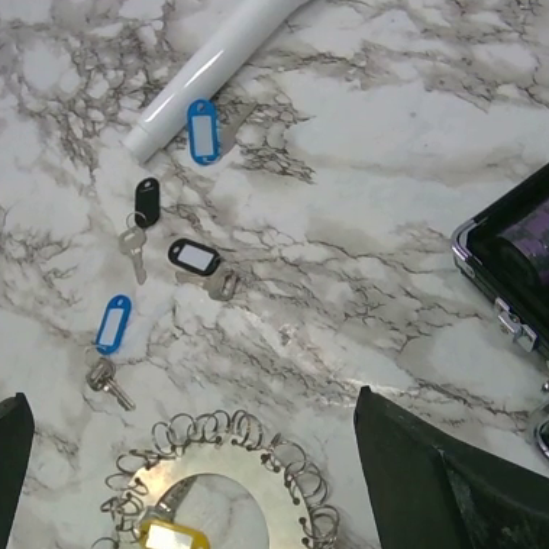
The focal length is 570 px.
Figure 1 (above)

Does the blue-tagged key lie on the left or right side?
Left
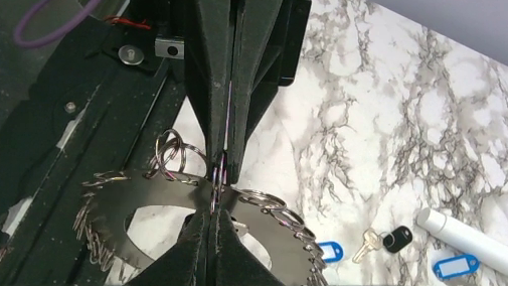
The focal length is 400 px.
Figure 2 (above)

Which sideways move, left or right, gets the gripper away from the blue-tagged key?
Left
